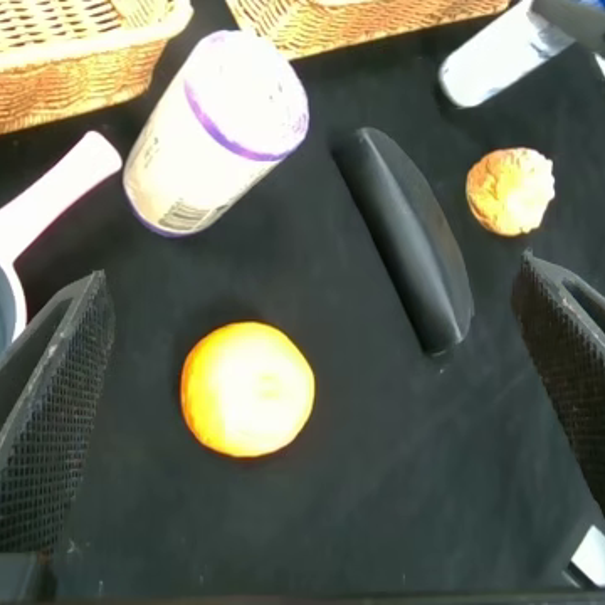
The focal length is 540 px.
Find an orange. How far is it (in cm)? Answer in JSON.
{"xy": [247, 372], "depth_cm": 28.4}
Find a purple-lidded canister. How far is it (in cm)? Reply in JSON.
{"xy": [229, 120], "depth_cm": 24.3}
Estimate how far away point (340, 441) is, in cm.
35.3
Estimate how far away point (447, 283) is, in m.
0.394
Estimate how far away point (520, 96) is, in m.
0.569
